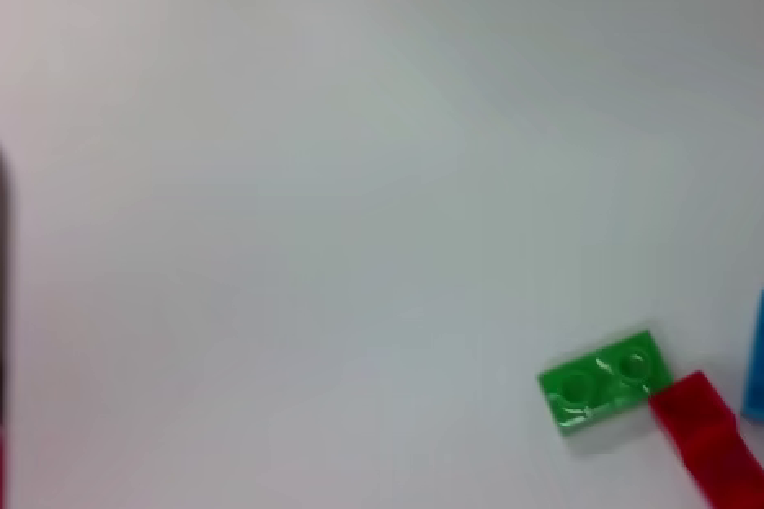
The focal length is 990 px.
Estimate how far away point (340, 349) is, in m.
0.267
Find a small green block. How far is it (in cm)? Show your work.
Position in the image: (616, 377)
Opposite edges: (548, 405), (662, 359)
Apparent size = √((662 − 548)² + (405 − 359)²) = 123 px
Real size ≈ 3.1 cm
Distance = focal length × real size ÷ apparent size = 990 × 3.1 ÷ 123 = 25.0 cm
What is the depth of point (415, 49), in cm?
30.0
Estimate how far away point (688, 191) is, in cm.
27.1
